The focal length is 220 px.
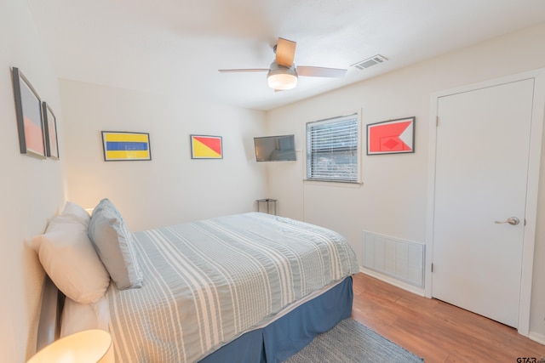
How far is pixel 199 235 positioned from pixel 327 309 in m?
1.38

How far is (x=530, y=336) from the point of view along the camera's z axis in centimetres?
183

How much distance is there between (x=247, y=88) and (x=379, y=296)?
3041mm

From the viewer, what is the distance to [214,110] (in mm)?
3777

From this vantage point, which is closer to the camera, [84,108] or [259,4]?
[259,4]

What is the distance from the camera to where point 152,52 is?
6.82 ft

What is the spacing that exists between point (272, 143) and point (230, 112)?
93cm

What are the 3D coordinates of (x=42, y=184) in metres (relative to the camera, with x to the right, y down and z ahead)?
(-1.39, 0.02, 1.36)

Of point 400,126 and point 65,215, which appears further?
point 400,126

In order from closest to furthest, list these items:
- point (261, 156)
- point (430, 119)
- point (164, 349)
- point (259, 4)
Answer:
point (164, 349), point (259, 4), point (430, 119), point (261, 156)

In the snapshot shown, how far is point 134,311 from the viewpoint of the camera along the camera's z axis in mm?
1131

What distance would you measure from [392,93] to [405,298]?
230cm

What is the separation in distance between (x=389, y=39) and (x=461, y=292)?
248 centimetres

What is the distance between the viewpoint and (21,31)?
1221 millimetres

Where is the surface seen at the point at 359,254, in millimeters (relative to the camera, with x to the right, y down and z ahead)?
(1189, 997, 3055)

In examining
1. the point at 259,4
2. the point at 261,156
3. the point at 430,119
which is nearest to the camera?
the point at 259,4

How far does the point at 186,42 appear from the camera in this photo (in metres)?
1.93

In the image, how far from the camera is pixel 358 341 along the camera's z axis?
184 cm

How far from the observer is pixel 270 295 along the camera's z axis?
1.55m

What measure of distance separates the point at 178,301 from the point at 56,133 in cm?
200

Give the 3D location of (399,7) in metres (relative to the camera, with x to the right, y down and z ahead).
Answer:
(0.87, -1.20, 1.54)

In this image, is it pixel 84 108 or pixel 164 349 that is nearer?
pixel 164 349

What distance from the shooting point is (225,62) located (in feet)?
7.57
